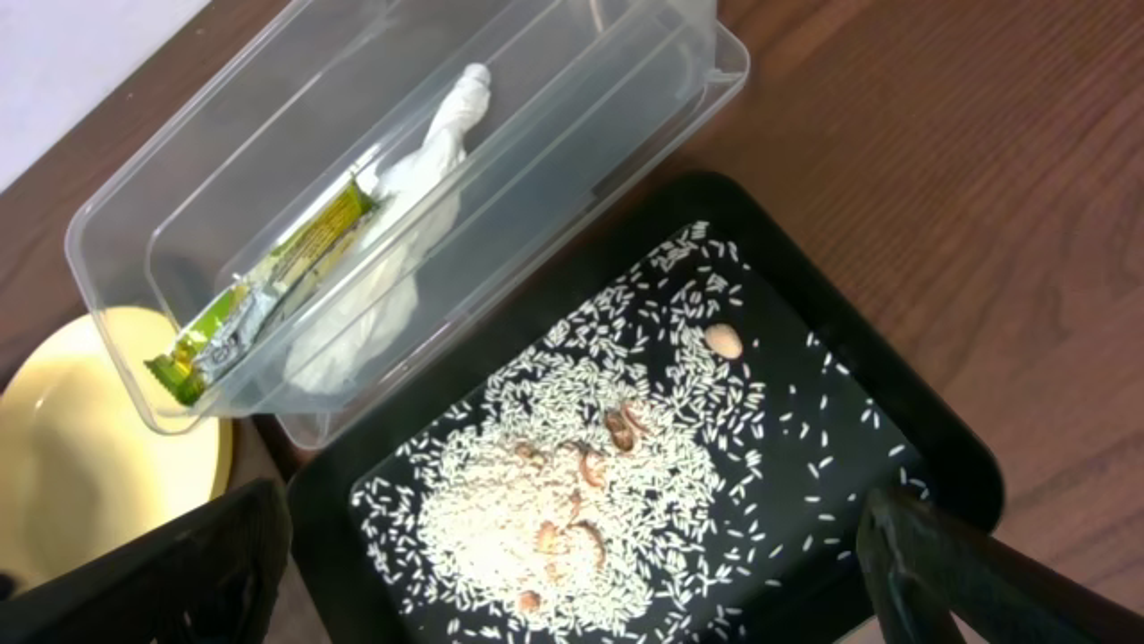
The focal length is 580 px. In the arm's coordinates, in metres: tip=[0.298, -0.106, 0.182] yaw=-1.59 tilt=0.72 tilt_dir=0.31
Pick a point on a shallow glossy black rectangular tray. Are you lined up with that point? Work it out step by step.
Shallow glossy black rectangular tray: at (808, 614)
Going straight down, the gripper lands at: (676, 489)
Offset right in the picture ≈ 0.053 m
Offset up in the picture ≈ -0.050 m
Picture right, in the arm's axes = (cos(yaw), sin(yaw)) = (cos(-1.59), sin(-1.59)) = (-0.019, -1.000)
Picture up, in the arm's axes = (-sin(yaw), cos(yaw)) = (1.000, -0.019)
Move = offset right × picture right + offset up × picture up = 0.053 × (-0.019, -1.000) + (-0.050) × (1.000, -0.019) = (-0.051, -0.052) m
Goal = tip + move = (0.298, -0.106) + (-0.051, -0.052) = (0.247, -0.158) m
Length of the move = √((-0.051)² + (-0.052)²) = 0.073 m
Lined up (within 0.02 m)? 0.073 ≥ 0.02, so no
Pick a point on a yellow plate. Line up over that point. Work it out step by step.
Yellow plate: at (100, 480)
Going straight down, the gripper lands at: (676, 489)
Offset right in the picture ≈ -0.351 m
Offset up in the picture ≈ -0.002 m
Picture right, in the arm's axes = (cos(yaw), sin(yaw)) = (cos(-1.59), sin(-1.59)) = (-0.019, -1.000)
Picture up, in the arm's axes = (-sin(yaw), cos(yaw)) = (1.000, -0.019)
Move = offset right × picture right + offset up × picture up = -0.351 × (-0.019, -1.000) + (-0.002) × (1.000, -0.019) = (0.005, 0.351) m
Goal = tip + move = (0.298, -0.106) + (0.005, 0.351) = (0.303, 0.245) m
Length of the move = √(0.005² + 0.351²) = 0.351 m
Lined up already (within 0.02 m)? 0.351 ≥ 0.02, so no
